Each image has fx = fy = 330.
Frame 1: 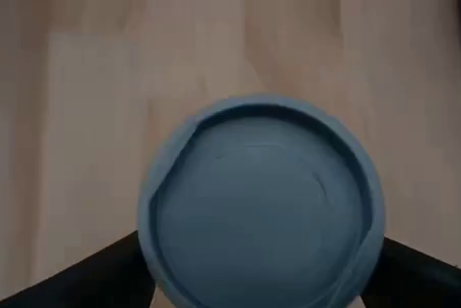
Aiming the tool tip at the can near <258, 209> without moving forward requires 0.003 meters to the left and 0.021 meters up.
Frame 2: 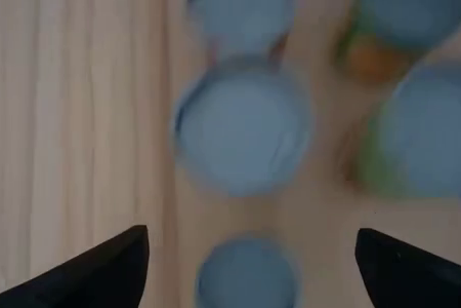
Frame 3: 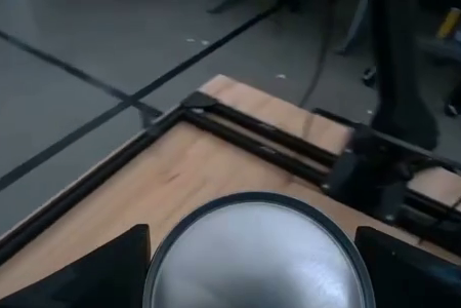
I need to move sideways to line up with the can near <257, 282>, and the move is 0.002 meters to the left.
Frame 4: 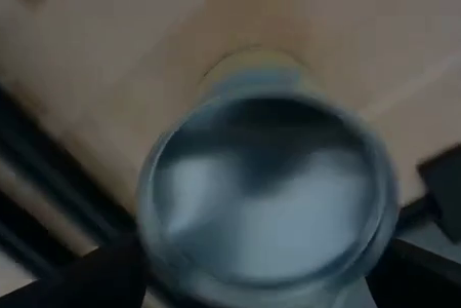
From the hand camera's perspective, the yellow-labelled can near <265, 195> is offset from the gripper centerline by 0.024 meters up.
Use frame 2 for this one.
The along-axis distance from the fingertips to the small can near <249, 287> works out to 0.067 meters.
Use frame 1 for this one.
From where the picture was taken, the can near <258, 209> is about 0.084 meters away.
